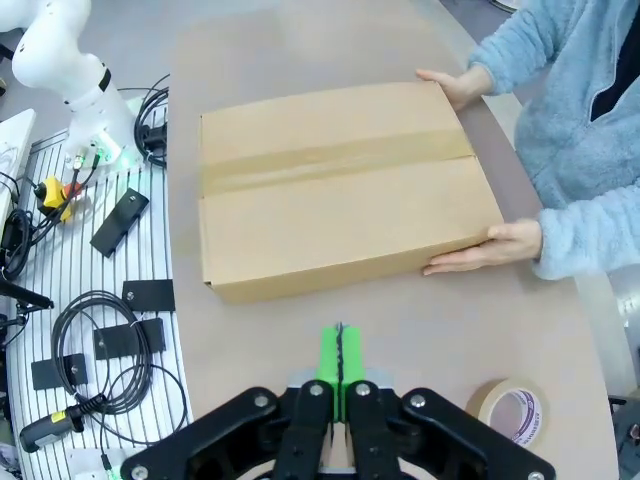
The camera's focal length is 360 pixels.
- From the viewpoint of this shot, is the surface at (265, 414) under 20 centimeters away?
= yep
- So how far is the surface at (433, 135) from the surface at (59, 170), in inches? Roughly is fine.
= 34
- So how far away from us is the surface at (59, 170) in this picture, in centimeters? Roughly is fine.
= 73
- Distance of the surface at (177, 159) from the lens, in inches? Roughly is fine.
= 22
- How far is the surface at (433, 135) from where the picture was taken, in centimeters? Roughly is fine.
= 45
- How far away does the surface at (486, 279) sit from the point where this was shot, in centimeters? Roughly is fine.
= 47
